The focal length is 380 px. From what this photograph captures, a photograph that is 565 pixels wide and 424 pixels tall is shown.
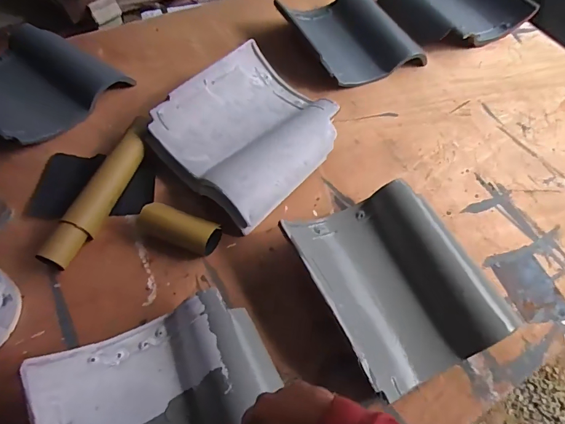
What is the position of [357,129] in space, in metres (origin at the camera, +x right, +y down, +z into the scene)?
(0.178, -0.196, 0.889)

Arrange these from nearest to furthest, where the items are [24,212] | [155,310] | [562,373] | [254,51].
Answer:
1. [155,310]
2. [24,212]
3. [254,51]
4. [562,373]

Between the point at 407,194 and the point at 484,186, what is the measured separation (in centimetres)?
24.2

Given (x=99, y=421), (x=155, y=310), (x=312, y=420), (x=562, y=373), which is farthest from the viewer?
(x=562, y=373)

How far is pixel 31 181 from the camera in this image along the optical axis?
2.432ft

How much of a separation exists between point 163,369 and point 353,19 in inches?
40.15

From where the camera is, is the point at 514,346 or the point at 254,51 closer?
the point at 514,346

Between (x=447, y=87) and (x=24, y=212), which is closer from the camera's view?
(x=24, y=212)

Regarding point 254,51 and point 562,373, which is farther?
point 562,373

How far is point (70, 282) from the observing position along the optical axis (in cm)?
63.2

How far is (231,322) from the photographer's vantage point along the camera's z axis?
0.560 meters

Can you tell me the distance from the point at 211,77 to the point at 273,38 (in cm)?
24.5

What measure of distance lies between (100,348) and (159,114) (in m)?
0.447

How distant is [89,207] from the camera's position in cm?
67.6

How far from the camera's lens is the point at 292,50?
3.103 ft

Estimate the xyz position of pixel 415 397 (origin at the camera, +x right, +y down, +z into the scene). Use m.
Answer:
(0.204, 0.285, 0.579)

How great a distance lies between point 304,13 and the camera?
1065 millimetres

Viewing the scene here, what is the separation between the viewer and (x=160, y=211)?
0.662 metres

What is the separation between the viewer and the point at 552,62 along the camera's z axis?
1.069 m

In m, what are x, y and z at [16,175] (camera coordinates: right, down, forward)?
(-0.530, -0.073, 0.747)

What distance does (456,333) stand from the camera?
23.71 inches

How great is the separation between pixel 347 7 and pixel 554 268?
2.824ft

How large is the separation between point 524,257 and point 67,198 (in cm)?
90.0
